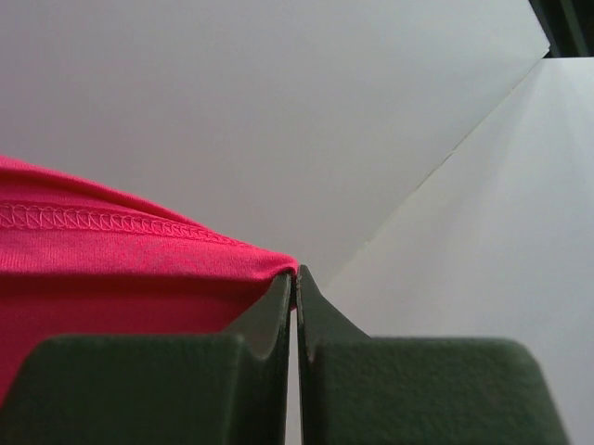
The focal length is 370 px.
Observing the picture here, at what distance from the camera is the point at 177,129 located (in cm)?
35.7

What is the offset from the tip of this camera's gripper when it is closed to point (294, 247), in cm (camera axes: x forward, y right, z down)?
(30.3, -0.2, 0.6)

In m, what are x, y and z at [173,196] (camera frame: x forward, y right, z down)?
(0.382, -0.131, -0.032)

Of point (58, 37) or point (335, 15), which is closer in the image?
point (58, 37)

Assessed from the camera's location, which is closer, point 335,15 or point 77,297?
point 77,297

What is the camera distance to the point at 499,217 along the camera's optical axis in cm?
39.3

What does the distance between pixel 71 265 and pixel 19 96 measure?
0.890 ft

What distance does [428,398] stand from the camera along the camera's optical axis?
0.030 m

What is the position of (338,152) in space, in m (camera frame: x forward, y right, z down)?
(0.422, 0.047, -0.086)

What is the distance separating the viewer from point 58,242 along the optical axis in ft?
0.422

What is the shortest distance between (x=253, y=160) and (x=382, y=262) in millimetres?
203

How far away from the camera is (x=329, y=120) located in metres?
0.403

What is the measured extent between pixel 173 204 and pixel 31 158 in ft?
0.429

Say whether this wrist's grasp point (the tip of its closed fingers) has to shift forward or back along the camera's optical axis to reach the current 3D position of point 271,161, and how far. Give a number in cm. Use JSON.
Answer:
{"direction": "forward", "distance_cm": 25.1}

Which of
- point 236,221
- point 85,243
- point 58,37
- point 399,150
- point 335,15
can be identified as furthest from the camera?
point 399,150

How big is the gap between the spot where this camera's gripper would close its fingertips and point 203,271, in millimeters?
37

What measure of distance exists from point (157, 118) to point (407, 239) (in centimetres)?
31.4

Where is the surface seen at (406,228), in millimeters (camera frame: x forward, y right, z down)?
(461, 137, 2)

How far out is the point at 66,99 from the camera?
319 mm

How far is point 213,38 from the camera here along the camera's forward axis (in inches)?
13.20

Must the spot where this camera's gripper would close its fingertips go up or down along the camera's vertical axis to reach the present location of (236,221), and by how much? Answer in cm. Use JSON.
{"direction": "up", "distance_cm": 2.5}

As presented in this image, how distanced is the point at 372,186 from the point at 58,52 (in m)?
0.346

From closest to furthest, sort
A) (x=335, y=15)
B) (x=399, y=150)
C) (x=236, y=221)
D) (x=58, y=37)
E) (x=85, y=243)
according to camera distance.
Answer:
(x=85, y=243) < (x=58, y=37) < (x=335, y=15) < (x=236, y=221) < (x=399, y=150)

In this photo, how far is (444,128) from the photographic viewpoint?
45.6cm

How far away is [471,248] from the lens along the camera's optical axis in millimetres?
395

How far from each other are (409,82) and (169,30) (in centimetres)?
26.1

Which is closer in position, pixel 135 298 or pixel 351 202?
pixel 135 298
